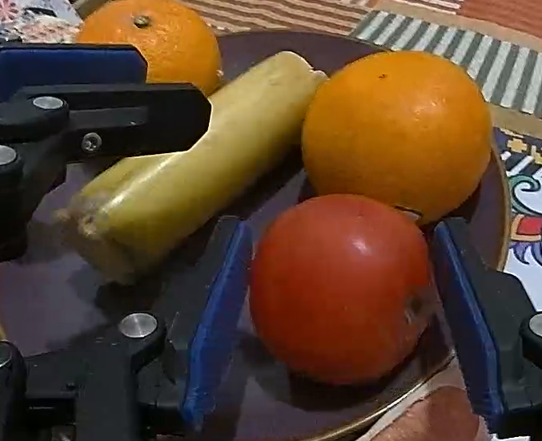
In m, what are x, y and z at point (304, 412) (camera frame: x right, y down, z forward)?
(0.007, 0.051, 0.125)

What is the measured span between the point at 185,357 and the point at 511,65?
557 mm

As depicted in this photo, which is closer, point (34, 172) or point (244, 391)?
point (34, 172)

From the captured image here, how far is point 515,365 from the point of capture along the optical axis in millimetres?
73

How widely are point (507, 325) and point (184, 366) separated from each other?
5.5 cm

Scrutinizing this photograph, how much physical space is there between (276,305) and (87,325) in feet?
0.26

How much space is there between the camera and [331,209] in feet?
0.38

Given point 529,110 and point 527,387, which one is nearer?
point 527,387

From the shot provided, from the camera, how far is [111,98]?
113 mm

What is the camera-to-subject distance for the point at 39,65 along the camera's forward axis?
0.13 meters

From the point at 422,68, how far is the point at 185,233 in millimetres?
95

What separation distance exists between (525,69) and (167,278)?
19.90 inches

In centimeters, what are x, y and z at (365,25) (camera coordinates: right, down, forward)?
(12.0, -24.8, 59.2)

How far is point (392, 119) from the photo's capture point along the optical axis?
0.449 feet

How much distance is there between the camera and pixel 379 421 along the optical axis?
0.11 metres

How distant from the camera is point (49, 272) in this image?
173 mm

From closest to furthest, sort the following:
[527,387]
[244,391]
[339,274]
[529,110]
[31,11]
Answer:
[527,387] < [339,274] < [244,391] < [529,110] < [31,11]

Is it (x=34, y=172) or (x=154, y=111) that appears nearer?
(x=34, y=172)

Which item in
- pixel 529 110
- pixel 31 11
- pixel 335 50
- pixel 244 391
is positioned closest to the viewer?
pixel 244 391

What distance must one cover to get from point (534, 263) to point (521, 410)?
112mm

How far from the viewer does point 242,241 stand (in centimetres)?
11.4

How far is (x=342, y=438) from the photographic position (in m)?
0.12

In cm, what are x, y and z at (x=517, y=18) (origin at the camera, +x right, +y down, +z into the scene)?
(33.2, -26.3, 56.7)
